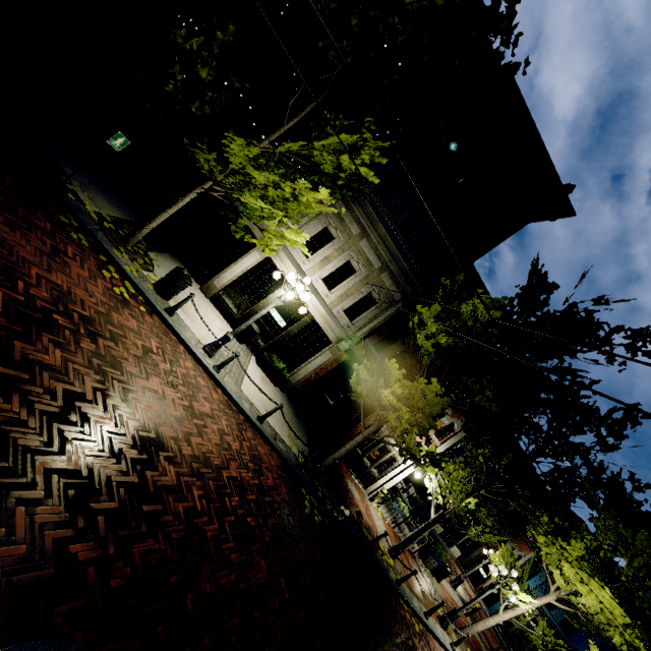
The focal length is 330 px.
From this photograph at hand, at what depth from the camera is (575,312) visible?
8641 millimetres

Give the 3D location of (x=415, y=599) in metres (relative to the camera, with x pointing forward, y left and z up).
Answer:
(12.17, -3.37, -10.25)

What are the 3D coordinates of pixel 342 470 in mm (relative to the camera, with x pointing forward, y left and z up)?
(14695, -758, -6544)

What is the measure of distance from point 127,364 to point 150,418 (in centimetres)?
117

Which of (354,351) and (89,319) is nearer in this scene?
(89,319)

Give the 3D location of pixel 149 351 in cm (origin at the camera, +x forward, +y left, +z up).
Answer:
(707, 383, -56)

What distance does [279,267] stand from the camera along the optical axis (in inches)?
505

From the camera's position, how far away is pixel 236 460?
7.43 m

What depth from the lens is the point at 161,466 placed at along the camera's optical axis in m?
5.25

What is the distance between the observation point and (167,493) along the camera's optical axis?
501 cm

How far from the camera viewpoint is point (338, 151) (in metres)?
9.56

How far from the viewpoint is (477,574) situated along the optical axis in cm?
3225

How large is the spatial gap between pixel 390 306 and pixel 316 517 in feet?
27.0

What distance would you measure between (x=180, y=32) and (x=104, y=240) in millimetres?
4834

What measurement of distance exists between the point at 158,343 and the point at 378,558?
10390mm

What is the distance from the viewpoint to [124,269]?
8133 millimetres

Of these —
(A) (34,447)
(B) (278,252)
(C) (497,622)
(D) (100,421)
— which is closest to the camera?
(A) (34,447)

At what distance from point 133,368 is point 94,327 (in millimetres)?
1016

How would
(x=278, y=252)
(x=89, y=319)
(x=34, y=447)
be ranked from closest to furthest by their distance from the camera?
(x=34, y=447) → (x=89, y=319) → (x=278, y=252)

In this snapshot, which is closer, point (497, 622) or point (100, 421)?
point (100, 421)

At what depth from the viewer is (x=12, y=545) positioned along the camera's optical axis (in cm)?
300

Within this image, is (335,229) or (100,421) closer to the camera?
(100,421)

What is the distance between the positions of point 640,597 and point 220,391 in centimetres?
1533
